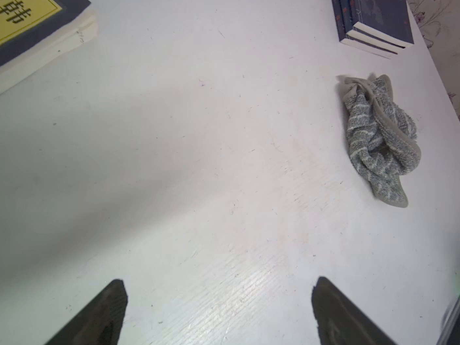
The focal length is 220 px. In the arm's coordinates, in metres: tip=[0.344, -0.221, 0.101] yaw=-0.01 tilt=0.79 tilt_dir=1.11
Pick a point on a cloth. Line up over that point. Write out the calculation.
Cloth: at (381, 141)
Going straight down, the gripper lands at: (174, 257)
Offset right in the picture ~ 0.256 m
Offset up in the picture ~ 0.120 m
Picture right, in the arm's axes = (cos(yaw), sin(yaw)) = (cos(-0.01), sin(-0.01)) = (1.000, -0.010)
Picture up, in the arm's axes = (-sin(yaw), cos(yaw)) = (0.010, 1.000)
Move = offset right * picture right + offset up * picture up = 0.256 * (1.000, -0.010) + 0.120 * (0.010, 1.000) = (0.257, 0.117) m
Target = tip + move = (0.344, -0.221) + (0.257, 0.117) = (0.601, -0.104) m
Distance to move = sqrt(0.257**2 + 0.117**2) = 0.282 m
Already lined up (within 0.02 m)? 0.282 >= 0.02, so no
